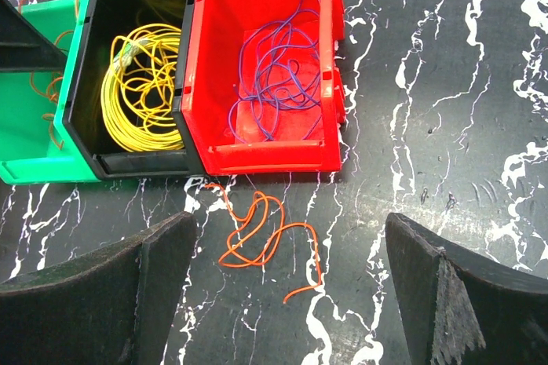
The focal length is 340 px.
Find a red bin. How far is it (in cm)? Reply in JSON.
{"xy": [235, 11], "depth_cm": 33.6}
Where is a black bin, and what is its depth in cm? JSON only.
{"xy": [123, 8], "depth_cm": 33.7}
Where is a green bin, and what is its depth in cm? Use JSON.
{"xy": [12, 141], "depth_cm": 36.0}
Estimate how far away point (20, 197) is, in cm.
39.5
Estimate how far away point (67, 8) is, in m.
0.340
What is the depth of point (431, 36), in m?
0.318
